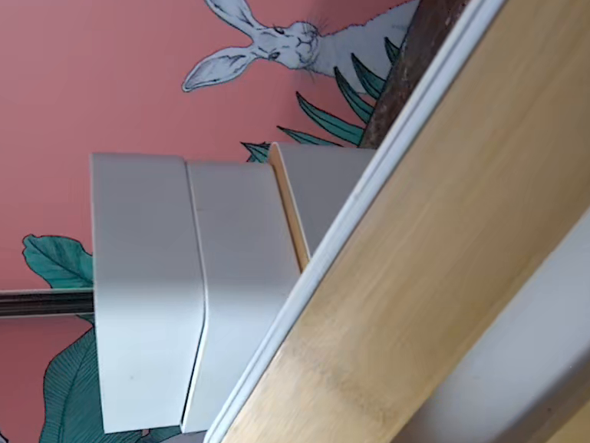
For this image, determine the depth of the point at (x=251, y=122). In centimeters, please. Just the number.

83.1

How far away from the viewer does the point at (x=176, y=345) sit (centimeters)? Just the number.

29.8

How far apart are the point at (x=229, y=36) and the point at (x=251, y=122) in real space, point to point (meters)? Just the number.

0.137

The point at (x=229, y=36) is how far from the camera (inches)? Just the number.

28.6

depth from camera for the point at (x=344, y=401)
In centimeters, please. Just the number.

15.1

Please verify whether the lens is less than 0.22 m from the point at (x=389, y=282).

Yes.

